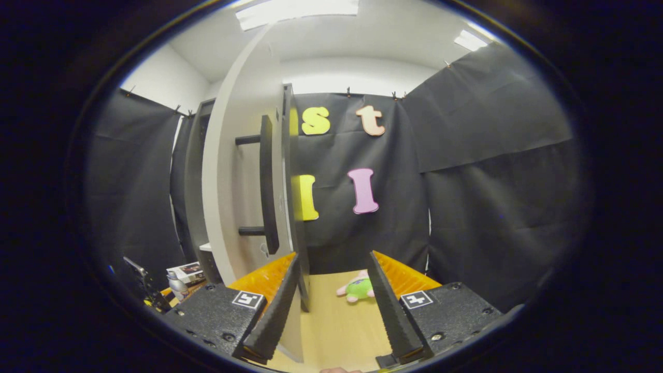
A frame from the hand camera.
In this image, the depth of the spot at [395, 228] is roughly 1.001m.
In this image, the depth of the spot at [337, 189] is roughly 1.040m.
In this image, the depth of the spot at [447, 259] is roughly 0.765m.
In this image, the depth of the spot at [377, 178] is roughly 1.026m.
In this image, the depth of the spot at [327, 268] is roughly 0.985m.
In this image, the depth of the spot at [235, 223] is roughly 0.128m.
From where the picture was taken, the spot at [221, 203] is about 0.107m away.
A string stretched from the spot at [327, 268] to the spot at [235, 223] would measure 1.019m.
